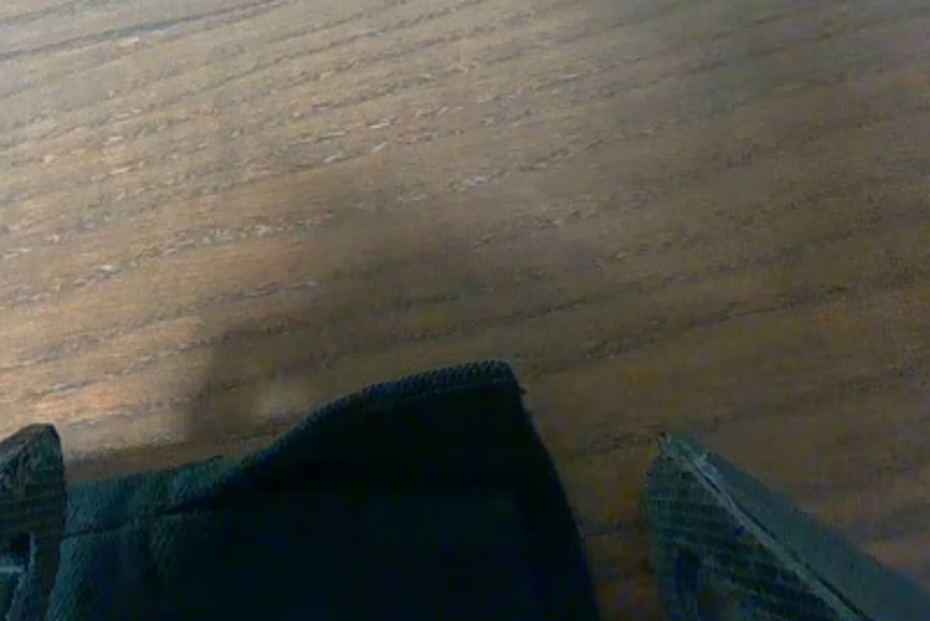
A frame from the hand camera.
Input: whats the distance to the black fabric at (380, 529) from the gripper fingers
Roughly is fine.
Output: 1 centimetre
